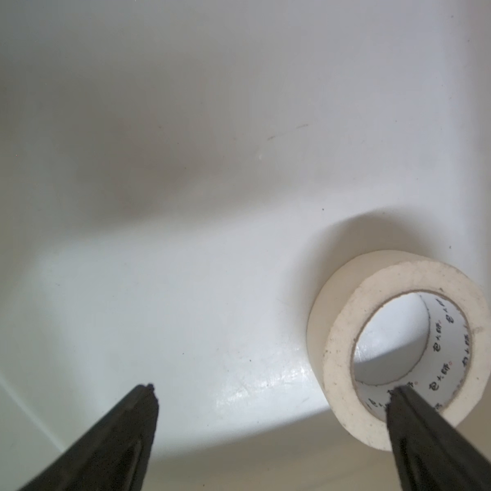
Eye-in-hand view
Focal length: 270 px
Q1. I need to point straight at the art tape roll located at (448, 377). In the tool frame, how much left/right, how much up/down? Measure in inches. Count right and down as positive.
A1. 4.7, 2.8

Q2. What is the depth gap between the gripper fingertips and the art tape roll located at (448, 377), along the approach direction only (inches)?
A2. 2.6

